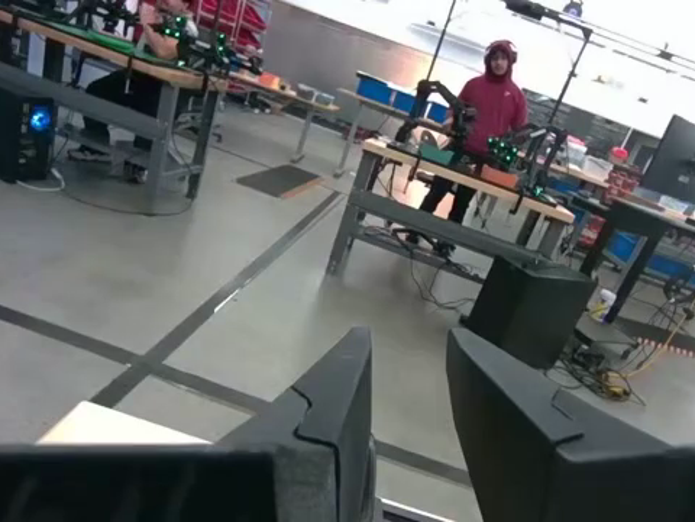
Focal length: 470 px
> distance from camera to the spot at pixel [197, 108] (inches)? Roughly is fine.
128 inches.
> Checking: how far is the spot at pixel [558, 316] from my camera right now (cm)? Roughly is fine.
243 centimeters.
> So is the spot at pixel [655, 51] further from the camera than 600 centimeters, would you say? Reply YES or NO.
NO.
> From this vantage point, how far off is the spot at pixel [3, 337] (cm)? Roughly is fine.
158 centimeters.
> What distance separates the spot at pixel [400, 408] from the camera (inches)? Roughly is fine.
72 inches.
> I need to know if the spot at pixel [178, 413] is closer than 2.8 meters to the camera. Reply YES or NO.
YES.
